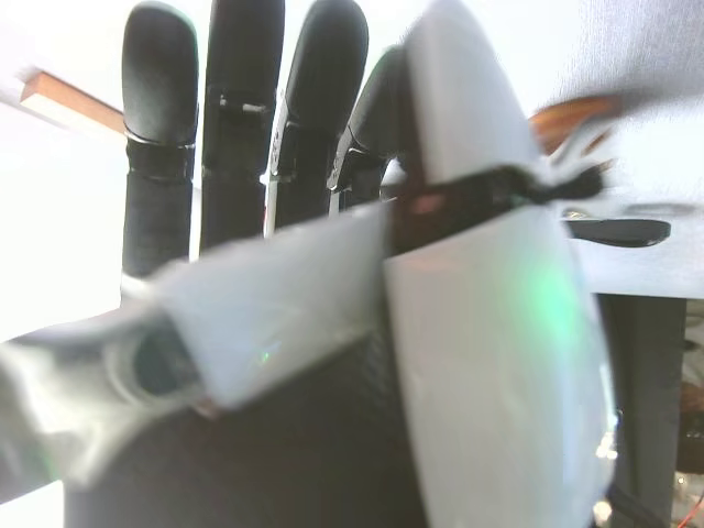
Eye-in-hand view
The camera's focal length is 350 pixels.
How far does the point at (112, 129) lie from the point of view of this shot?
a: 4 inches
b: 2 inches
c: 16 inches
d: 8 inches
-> d
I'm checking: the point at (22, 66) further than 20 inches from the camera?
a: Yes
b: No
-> b
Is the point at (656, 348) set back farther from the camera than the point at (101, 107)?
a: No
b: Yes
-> b
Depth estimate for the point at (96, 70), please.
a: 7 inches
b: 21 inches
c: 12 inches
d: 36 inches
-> a
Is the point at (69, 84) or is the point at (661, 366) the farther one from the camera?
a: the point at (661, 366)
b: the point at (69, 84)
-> a
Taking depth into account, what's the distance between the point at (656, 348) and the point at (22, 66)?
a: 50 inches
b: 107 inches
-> a
